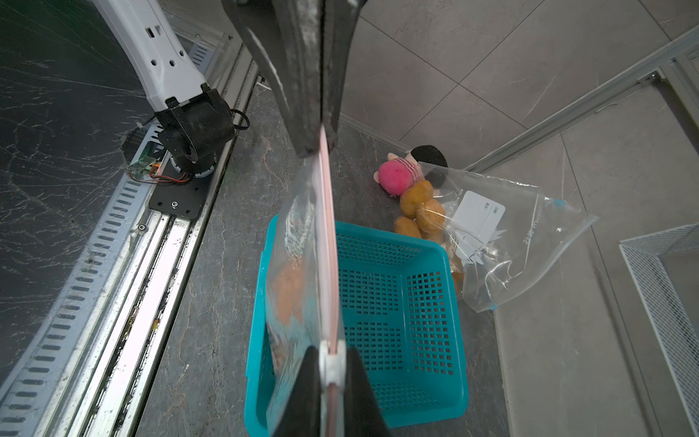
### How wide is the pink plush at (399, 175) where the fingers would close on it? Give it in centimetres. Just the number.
8.6

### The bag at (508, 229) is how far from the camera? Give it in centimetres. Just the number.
45.7

